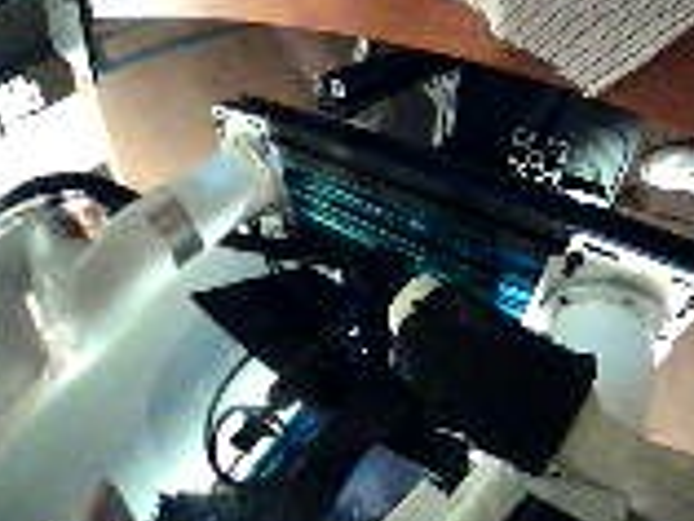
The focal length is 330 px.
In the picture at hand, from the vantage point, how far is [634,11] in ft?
0.236

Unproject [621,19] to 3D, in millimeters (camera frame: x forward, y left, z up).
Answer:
(78, -104, 94)

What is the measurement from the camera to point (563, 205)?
231 millimetres

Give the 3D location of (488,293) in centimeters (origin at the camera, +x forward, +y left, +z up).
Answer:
(32.4, -14.2, -3.8)

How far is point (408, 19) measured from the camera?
15.0cm

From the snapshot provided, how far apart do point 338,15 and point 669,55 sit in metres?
0.189

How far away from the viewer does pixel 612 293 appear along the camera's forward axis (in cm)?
20.8

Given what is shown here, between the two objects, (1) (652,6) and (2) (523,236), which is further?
(2) (523,236)

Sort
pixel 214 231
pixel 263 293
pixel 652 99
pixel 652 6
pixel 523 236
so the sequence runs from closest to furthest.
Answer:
pixel 652 6
pixel 652 99
pixel 523 236
pixel 214 231
pixel 263 293

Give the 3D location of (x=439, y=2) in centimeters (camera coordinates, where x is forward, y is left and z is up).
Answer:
(13.2, -4.0, 13.0)

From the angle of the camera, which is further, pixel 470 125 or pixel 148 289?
pixel 470 125

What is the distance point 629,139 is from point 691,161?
1.047 feet

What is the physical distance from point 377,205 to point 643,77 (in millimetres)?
275

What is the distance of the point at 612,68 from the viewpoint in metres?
0.095

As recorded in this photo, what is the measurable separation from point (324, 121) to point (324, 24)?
0.604ft

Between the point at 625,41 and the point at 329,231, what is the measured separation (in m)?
0.387

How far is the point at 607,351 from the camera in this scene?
17.8 centimetres

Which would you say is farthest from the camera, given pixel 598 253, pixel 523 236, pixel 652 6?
pixel 523 236

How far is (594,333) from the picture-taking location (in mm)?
194

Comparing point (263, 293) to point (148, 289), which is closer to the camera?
point (148, 289)

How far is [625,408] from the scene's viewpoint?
6.19 inches

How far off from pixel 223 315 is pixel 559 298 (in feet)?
1.239

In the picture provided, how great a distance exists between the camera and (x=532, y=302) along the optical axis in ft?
0.931
